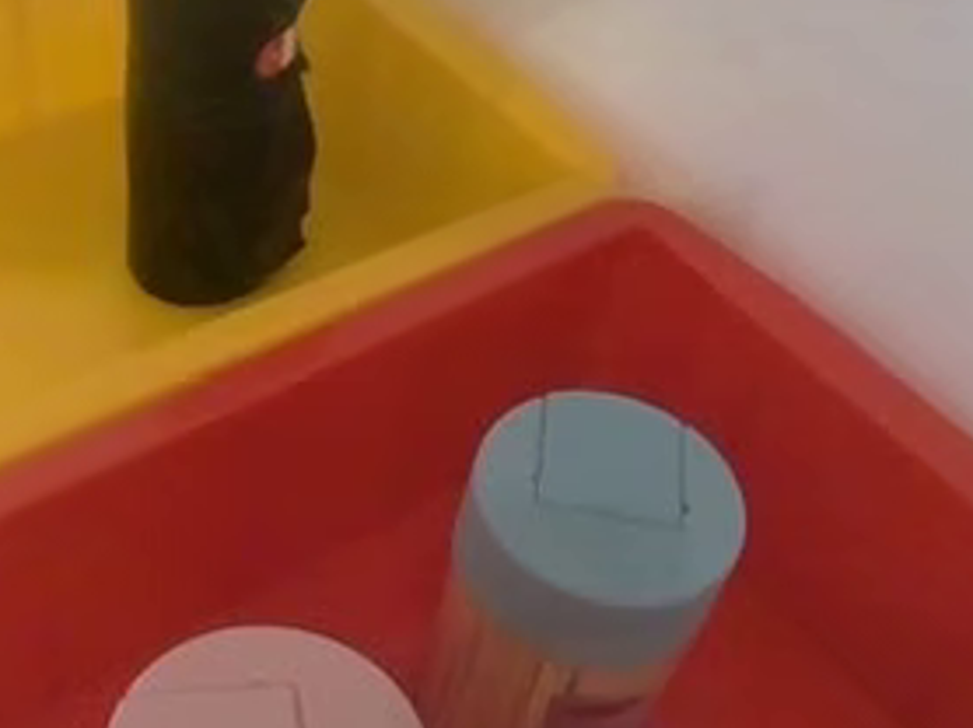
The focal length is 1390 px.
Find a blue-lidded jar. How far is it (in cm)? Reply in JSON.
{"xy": [600, 530], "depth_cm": 24.1}
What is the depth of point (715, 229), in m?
0.336
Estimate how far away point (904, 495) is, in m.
0.288
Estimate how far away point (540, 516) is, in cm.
24.1
